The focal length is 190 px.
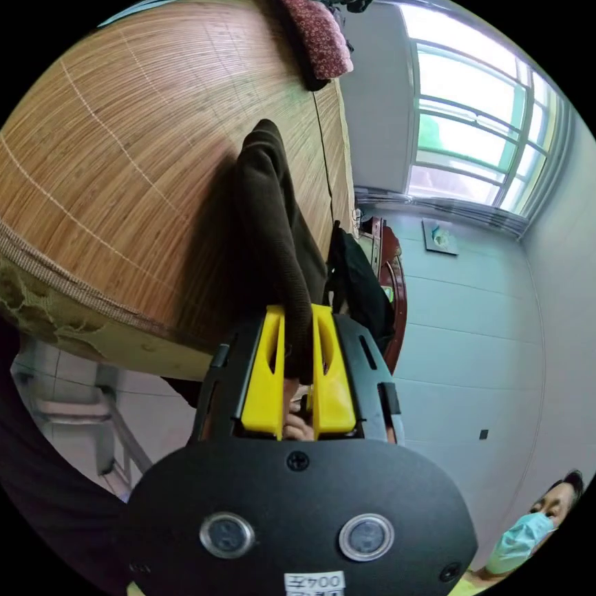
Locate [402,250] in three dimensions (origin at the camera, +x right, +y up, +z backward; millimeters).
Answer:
(1214, 570, -2052)

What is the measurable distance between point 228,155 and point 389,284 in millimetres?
1911

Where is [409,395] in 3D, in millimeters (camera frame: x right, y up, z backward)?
(1000, -854, -1432)

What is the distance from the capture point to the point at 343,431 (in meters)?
0.058

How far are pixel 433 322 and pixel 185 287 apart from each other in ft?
6.817

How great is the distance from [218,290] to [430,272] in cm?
226.8

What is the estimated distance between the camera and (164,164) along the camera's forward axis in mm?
124

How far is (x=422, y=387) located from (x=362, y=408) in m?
1.909

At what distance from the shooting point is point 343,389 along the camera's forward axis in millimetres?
71

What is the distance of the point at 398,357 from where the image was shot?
1.593 meters

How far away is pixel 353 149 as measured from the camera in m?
1.716

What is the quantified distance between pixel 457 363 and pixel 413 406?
603mm

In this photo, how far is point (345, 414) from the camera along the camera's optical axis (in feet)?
0.204

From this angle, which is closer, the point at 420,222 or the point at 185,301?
the point at 185,301

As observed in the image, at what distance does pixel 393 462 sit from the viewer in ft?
0.132

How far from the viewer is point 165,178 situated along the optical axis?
0.428 feet

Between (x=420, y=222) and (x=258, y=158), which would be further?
(x=420, y=222)

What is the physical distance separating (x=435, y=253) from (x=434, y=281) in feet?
1.238

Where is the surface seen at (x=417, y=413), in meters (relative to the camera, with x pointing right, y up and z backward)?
(1.072, -1.012, -1.341)

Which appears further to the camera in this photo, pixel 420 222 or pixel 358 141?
pixel 420 222

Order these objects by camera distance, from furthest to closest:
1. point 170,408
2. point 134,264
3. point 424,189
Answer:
point 424,189 → point 170,408 → point 134,264

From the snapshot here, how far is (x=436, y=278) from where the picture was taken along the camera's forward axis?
1.803 metres

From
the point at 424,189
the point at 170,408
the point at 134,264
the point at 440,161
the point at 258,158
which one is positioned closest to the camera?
the point at 134,264
